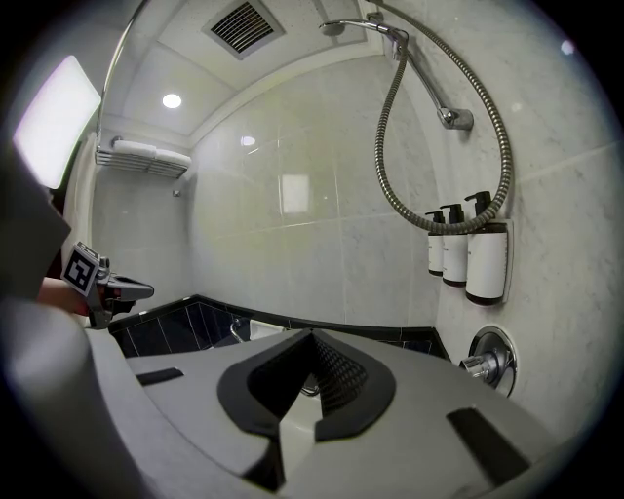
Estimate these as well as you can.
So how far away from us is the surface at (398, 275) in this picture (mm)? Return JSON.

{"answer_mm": 447}

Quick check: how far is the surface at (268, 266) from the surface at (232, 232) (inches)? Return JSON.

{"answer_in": 11.4}

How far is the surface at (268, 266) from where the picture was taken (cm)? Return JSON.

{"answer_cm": 64.0}

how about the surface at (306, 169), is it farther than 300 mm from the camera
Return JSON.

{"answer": true}

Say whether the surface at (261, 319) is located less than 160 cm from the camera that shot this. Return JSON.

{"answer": true}

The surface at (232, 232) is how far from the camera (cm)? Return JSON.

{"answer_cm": 70.9}

